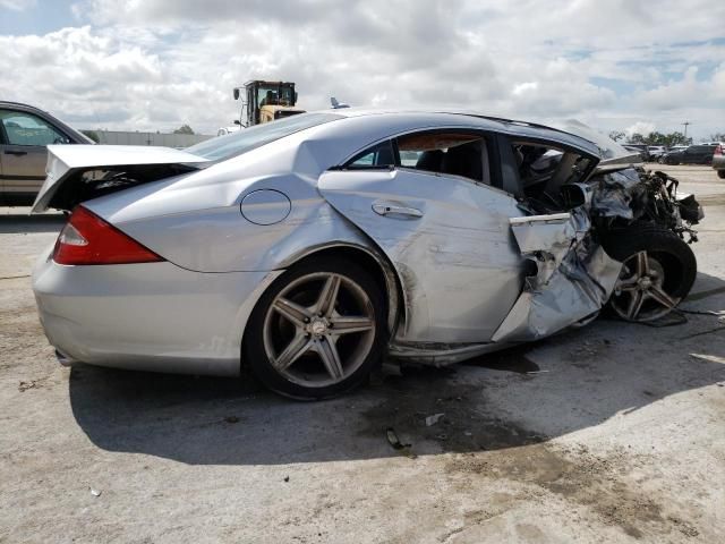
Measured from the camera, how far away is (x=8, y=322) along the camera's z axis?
422 cm

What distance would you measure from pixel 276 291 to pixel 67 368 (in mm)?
1407

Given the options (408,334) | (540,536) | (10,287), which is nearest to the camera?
(540,536)

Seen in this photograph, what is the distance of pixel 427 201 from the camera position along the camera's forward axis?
3254mm

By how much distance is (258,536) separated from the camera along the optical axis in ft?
7.03

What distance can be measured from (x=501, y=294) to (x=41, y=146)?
26.0 feet

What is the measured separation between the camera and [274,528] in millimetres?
2189

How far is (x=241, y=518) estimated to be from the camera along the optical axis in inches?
88.0

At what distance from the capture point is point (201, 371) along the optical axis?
9.66 feet

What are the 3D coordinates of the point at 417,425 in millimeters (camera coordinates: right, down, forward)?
(260, 727, 2988)

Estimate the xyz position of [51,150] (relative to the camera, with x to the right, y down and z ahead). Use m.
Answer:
(-1.63, -0.64, 3.31)

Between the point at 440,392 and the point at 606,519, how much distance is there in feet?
3.93

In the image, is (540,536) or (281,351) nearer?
(540,536)

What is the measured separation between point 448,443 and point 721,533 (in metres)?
1.08

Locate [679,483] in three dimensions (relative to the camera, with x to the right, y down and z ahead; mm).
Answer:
(1280, 854, 2551)

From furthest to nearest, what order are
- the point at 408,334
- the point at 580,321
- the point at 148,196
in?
the point at 580,321 → the point at 408,334 → the point at 148,196

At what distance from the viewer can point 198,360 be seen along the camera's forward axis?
290cm

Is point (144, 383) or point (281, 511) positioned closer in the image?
point (281, 511)

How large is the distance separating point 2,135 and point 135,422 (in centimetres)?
776

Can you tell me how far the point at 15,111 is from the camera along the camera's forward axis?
29.0 feet

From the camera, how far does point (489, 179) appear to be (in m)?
3.67

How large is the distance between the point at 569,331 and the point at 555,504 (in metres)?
2.22
